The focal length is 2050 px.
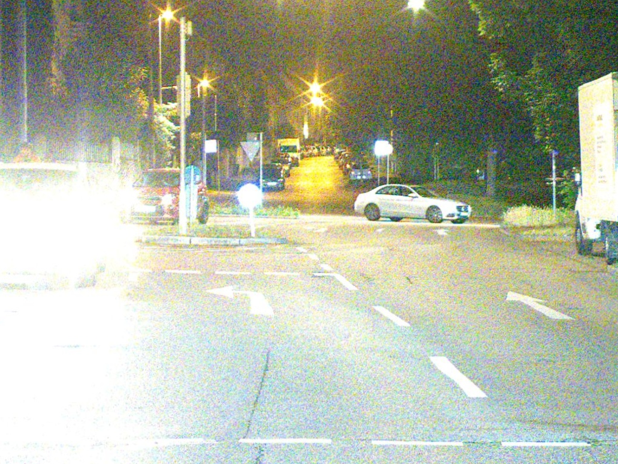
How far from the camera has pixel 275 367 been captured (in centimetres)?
1579

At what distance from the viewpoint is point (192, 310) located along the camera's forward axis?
71.4 feet

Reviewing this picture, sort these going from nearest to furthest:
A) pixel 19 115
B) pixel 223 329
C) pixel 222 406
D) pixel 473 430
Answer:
pixel 473 430, pixel 222 406, pixel 223 329, pixel 19 115

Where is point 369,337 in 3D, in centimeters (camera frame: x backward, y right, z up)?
(-1883, 55, -95)

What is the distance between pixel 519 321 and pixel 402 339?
280 cm

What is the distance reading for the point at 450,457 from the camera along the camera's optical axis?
1108cm

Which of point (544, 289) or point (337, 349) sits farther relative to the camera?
point (544, 289)

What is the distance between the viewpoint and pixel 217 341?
17982 mm

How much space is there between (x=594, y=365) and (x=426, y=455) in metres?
5.47

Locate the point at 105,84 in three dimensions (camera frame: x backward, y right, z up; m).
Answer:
(-76.00, -7.54, 5.41)

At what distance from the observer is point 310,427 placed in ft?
40.2

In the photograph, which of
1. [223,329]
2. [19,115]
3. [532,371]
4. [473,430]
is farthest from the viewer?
[19,115]

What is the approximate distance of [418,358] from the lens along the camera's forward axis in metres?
16.8

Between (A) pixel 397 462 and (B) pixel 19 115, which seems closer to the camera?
(A) pixel 397 462

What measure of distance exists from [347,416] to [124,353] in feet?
14.4

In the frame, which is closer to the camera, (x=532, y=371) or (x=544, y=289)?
(x=532, y=371)

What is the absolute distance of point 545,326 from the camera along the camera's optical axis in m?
20.4

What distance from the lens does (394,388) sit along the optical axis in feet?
48.1

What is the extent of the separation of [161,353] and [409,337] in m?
2.80

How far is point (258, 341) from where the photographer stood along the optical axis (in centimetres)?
1797

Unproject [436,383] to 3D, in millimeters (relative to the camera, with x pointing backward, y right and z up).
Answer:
(-14843, 921, -1085)

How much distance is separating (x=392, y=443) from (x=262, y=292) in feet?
44.3

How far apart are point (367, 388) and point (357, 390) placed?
267 millimetres
